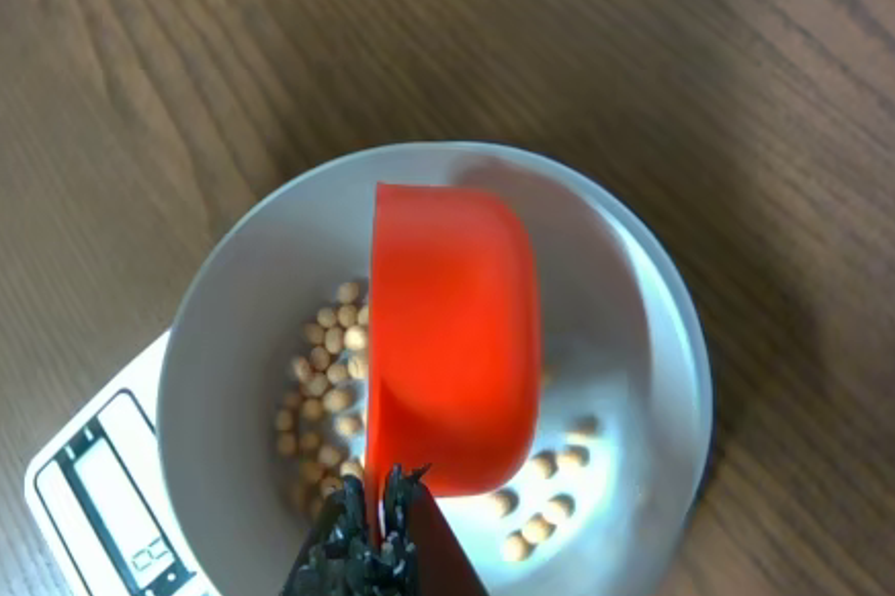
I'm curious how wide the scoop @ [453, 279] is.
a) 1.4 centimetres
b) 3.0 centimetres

b

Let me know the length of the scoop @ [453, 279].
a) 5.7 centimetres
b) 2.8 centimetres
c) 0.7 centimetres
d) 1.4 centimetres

a

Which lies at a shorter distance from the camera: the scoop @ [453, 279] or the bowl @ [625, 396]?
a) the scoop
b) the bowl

a

